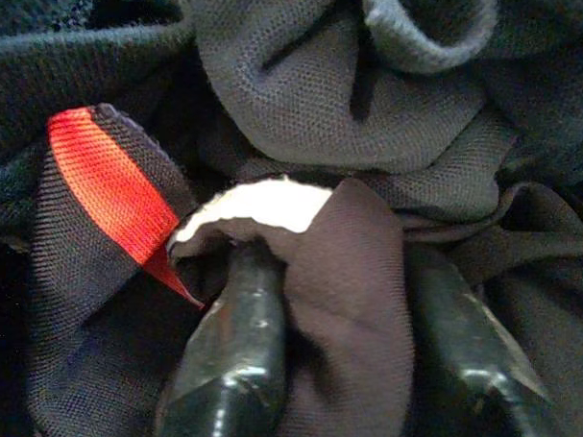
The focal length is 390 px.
What's the depth to the spot at pixel (426, 350) in centimetres? Number only.
6.0
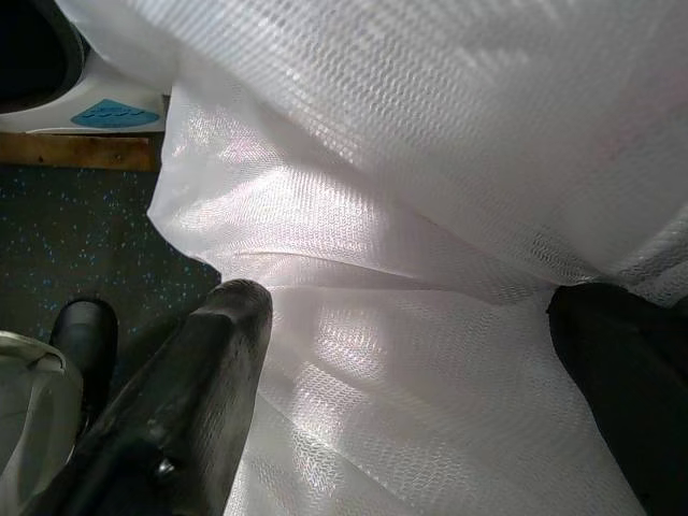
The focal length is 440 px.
What's the depth to the spot at pixel (475, 151) in centimetres? Number only.
6.8
